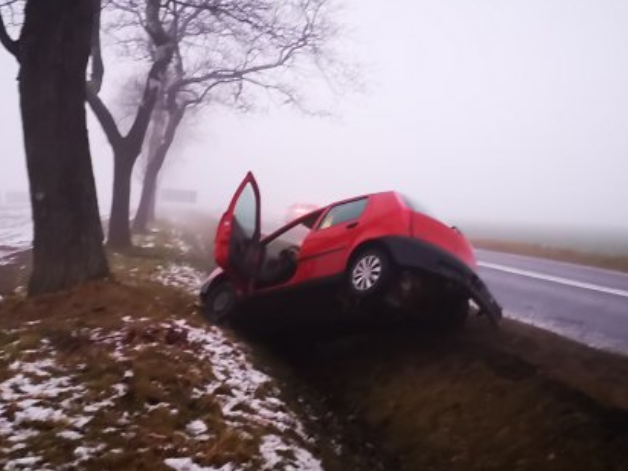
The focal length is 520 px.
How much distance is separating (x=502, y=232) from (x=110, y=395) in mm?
72618

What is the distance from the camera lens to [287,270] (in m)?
6.89

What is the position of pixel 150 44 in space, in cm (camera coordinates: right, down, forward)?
(-426, -497, 1369)

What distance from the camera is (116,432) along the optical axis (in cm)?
394

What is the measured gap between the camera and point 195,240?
22845mm

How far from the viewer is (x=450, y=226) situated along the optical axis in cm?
651

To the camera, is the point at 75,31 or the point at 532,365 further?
the point at 75,31

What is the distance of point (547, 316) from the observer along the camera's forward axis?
337 inches

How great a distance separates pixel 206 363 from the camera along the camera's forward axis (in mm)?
5543

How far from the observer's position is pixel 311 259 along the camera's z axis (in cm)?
667

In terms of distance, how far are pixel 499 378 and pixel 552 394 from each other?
58 centimetres

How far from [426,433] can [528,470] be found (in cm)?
105

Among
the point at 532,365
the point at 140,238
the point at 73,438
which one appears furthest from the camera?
the point at 140,238

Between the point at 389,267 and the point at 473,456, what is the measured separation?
2166 millimetres

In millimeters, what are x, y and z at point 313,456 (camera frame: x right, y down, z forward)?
(-1, 1777, 4209)

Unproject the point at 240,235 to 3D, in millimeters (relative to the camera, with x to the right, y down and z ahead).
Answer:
(-959, 3, 6852)

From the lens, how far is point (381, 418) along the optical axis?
17.4ft

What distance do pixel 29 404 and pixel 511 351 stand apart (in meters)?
5.01

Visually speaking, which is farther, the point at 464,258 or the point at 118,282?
the point at 118,282

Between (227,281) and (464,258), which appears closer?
(464,258)

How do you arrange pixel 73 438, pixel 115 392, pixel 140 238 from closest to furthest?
pixel 73 438 → pixel 115 392 → pixel 140 238

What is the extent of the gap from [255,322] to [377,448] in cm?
287

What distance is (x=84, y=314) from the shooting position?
642 cm
